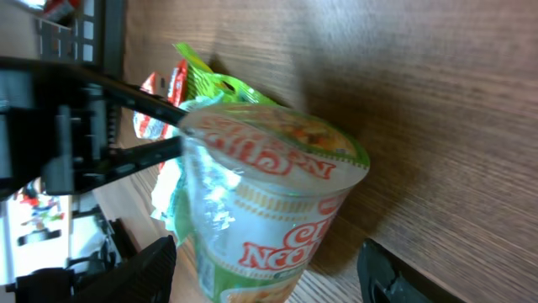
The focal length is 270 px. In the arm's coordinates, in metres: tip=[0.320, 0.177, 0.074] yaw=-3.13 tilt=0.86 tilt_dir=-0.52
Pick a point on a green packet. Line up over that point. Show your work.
Green packet: pixel (208, 83)
Going straight down, the gripper lands at: (328, 226)
Gap right in the image ≈ -0.143 m
Gap up in the image ≈ 0.088 m
Image right, in the arm's axes = (cos(yaw), sin(yaw)) = (cos(-3.13), sin(-3.13)) = (-1.000, -0.012)
Image up, in the arm's axes = (-sin(yaw), cos(yaw)) = (0.012, -1.000)
Move = gap right · image right + gap up · image up = -0.143 · (-1.000, -0.012) + 0.088 · (0.012, -1.000) = (0.144, -0.086) m
New position = tip + move = (0.320, 0.177) + (0.144, -0.086) = (0.464, 0.091) m
Distance to move = √(0.144² + (-0.086)²) = 0.168 m
Already lined up (within 0.02 m)? 0.168 ≥ 0.02, so no
